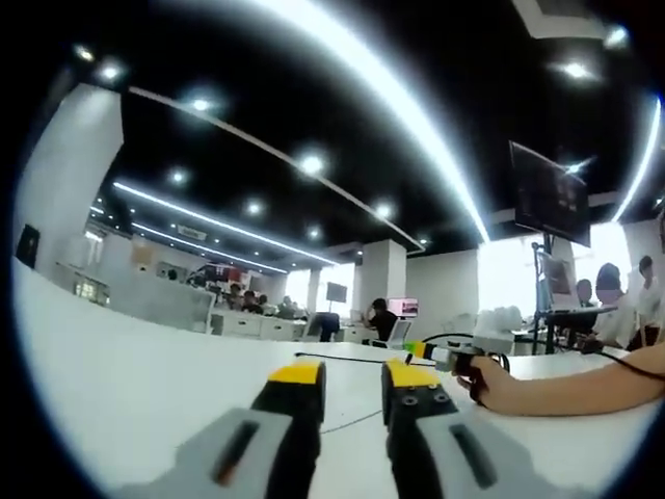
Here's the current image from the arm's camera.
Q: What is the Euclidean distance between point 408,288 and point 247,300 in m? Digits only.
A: 4.06
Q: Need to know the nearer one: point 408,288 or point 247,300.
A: point 247,300
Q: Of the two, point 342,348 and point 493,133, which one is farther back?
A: point 493,133
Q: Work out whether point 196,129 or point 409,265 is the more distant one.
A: point 409,265
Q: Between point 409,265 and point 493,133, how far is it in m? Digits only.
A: 4.34
